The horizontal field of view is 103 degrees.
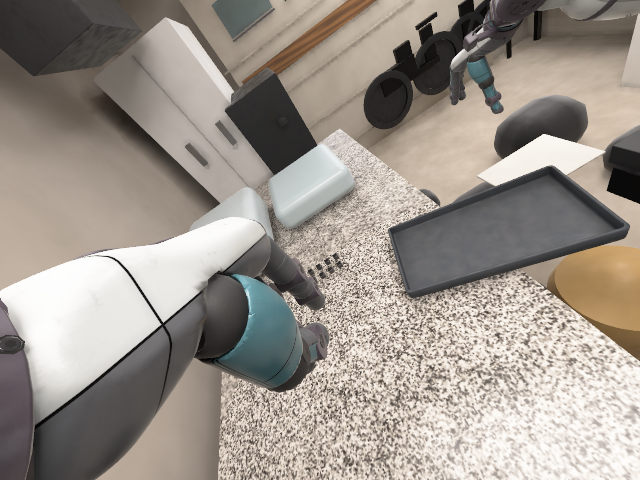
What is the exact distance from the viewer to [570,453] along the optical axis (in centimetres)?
48.2

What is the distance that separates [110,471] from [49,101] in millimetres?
1617

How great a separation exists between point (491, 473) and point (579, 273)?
2.946 ft

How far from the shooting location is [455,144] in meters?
2.561

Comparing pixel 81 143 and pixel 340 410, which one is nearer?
pixel 340 410

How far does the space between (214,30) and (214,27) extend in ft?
0.070

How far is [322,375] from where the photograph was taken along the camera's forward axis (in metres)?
0.814

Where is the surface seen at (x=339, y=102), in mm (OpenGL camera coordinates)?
(222, 1565, -2920)

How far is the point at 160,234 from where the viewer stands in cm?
142.7

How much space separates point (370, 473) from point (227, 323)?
753 mm

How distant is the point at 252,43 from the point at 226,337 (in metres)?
3.054

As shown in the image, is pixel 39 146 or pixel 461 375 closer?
pixel 461 375

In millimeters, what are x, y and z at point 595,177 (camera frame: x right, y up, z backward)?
(1803, 409, -1679)

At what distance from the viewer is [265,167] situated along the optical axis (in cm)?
200.3

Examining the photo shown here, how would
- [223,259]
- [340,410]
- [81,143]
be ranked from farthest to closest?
[81,143] > [340,410] > [223,259]

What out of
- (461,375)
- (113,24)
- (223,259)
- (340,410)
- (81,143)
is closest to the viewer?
(223,259)

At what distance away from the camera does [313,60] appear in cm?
262.0

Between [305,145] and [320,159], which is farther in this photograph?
[305,145]

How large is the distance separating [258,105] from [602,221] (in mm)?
1730

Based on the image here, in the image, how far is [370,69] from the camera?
2805 millimetres

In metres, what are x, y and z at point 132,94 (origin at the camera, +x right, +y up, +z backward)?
(-1.123, 0.872, -1.537)

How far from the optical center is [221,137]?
5.900 ft

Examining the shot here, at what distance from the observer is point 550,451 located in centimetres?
49.6
